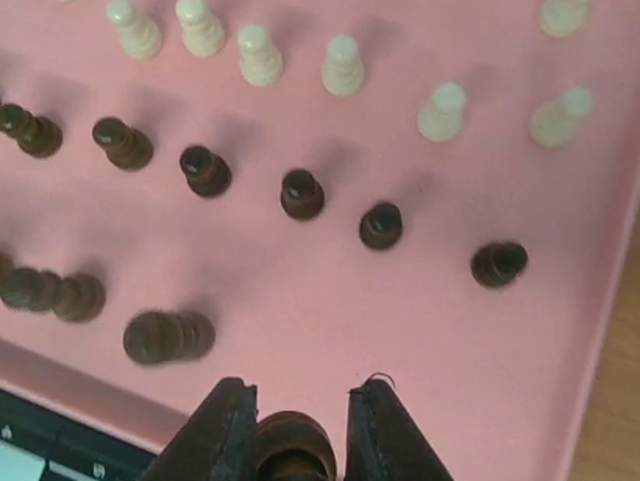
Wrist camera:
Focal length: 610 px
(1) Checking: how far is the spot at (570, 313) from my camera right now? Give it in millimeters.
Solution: Somewhere near 212 millimeters.
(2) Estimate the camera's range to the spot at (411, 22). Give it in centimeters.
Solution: I'd say 23.0 centimeters.
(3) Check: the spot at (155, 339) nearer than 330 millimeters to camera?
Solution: yes
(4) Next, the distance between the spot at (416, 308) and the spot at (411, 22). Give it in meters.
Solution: About 0.108 meters, straight-line.
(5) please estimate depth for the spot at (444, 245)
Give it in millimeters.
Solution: Depth: 217 millimeters.
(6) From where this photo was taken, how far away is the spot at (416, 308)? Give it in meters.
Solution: Roughly 0.214 meters from the viewpoint.
